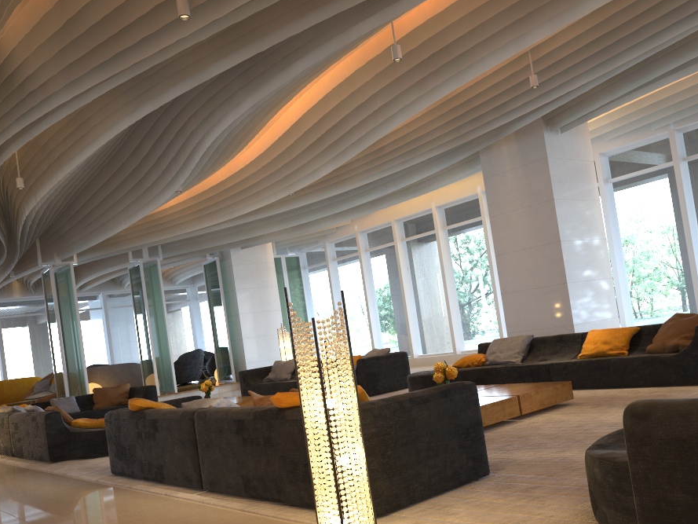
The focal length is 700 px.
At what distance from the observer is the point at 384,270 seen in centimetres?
1721

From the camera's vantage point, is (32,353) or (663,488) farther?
(32,353)

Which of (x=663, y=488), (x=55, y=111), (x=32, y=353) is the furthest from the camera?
(x=32, y=353)

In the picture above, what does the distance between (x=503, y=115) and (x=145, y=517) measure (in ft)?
23.5

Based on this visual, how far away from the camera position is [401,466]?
356 centimetres

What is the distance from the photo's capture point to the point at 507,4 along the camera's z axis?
655cm

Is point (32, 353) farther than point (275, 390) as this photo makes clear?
Yes

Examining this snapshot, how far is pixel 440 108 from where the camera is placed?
9.88m

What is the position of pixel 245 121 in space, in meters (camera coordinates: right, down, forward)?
(-1.25, -1.69, 8.60)

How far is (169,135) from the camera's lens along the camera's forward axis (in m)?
9.13

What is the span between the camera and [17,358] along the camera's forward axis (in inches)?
842

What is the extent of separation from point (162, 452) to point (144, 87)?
12.3 feet

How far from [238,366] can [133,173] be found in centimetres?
780

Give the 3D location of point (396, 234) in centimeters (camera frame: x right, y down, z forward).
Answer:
(114, -64, 1653)

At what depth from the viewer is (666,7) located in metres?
6.93

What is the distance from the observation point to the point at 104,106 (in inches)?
306

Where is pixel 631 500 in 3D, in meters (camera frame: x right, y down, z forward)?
(1.05, 0.89, 2.51)

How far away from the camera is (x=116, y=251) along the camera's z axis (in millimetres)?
15948

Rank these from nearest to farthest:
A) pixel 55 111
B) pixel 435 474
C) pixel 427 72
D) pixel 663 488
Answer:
pixel 663 488 < pixel 435 474 < pixel 55 111 < pixel 427 72

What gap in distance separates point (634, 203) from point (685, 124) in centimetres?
157

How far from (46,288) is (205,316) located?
9.13 meters

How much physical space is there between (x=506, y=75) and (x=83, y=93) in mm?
4881

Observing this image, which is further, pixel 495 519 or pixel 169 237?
pixel 169 237
